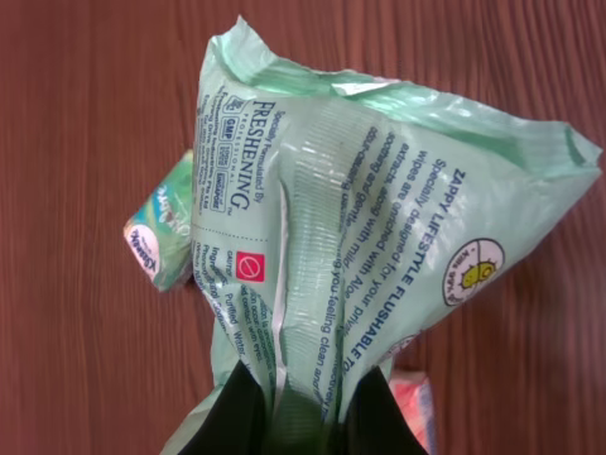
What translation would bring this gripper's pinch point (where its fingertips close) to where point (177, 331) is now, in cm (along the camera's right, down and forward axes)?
(-7.8, 3.6, 17.5)

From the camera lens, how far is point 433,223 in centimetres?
6.5

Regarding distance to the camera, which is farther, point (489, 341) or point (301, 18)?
point (301, 18)

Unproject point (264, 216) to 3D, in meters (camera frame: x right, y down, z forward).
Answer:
(-0.007, -0.002, 0.069)

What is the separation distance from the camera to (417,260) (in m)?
0.07

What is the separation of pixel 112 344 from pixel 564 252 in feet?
0.94

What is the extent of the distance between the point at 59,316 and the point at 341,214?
13.02 inches

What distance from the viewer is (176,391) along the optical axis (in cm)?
26.8

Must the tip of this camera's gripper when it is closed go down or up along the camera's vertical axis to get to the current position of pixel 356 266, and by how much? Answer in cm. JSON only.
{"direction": "up", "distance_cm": 2.8}

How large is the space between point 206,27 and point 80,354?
0.850 feet

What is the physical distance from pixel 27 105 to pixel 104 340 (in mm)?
223

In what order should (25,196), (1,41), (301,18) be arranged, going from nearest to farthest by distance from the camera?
(301,18)
(25,196)
(1,41)

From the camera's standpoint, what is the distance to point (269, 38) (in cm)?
25.3

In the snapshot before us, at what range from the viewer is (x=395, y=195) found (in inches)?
2.60

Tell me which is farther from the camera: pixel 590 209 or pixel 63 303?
pixel 63 303

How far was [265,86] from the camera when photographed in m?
0.08

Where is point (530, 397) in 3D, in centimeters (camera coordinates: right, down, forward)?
(10.3, 7.7, 18.8)

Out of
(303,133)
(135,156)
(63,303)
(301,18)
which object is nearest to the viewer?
(303,133)

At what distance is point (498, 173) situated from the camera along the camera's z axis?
2.60 inches

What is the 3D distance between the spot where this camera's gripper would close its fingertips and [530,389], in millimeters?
149

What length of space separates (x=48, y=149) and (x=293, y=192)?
348 mm

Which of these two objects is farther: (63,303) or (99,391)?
(63,303)

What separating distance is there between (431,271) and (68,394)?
0.34 meters

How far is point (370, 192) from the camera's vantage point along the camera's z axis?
0.218 feet

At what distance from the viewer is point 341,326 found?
68 mm

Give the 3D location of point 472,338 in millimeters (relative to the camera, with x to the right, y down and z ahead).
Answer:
(81, 53, 199)

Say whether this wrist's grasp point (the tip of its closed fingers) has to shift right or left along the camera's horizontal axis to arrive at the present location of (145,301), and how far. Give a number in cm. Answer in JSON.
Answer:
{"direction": "left", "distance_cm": 10.5}
